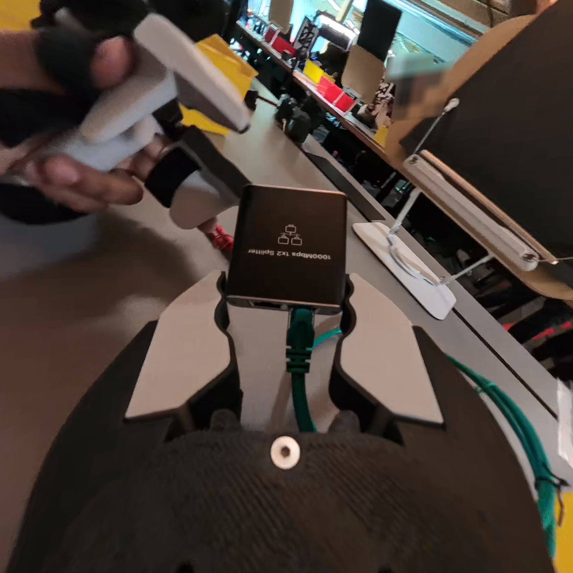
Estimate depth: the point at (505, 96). Estimated at 0.314 m.
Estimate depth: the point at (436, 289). Estimated at 0.462 m.
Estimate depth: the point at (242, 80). Estimated at 0.352 m.
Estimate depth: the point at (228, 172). Estimated at 0.168 m.
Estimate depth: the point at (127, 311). Estimated at 0.158 m.
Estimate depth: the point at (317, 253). Estimated at 0.108 m.
